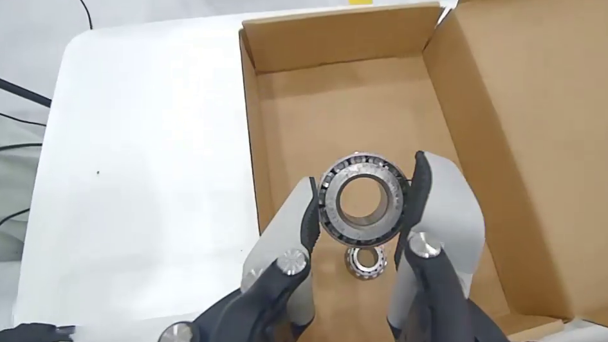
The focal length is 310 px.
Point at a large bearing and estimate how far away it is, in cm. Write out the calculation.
Location: (370, 230)
Endpoints: (353, 246), (370, 154)
Size in pixels = √((370 - 353)² + (246 - 154)²) = 94 px
Physical size ≈ 3.7 cm
Depth = focal length × physical size / size in pixels = 310 × 3.7 / 94 = 12.2 cm
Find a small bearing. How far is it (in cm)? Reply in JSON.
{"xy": [359, 270], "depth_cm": 26.8}
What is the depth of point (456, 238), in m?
0.085
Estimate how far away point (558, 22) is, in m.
0.280
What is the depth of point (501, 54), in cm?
28.5
